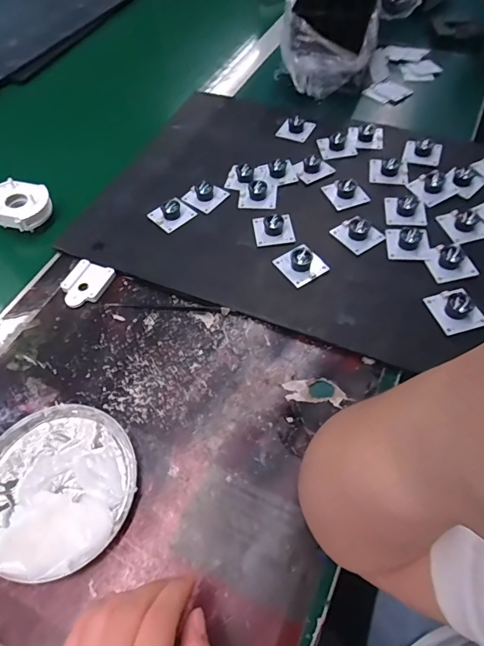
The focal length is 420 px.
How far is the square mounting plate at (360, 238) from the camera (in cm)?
45.5
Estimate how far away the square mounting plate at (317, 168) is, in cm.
52.1
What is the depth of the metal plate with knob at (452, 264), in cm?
42.5
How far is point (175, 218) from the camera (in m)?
0.48
